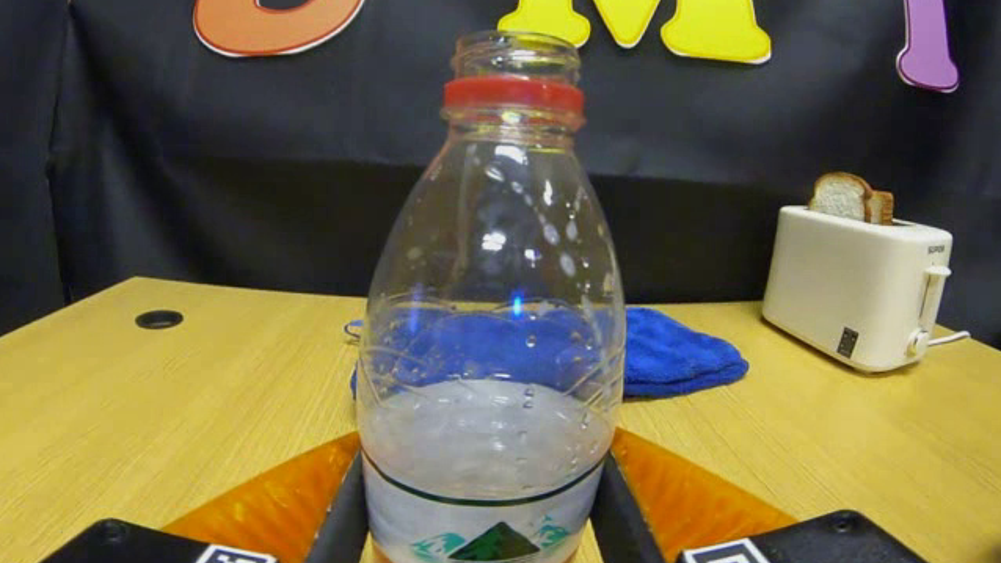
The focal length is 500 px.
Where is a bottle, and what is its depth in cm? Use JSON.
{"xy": [493, 311], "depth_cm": 9.0}
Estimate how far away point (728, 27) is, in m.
0.498
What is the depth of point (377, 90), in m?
0.534
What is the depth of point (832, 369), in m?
0.370
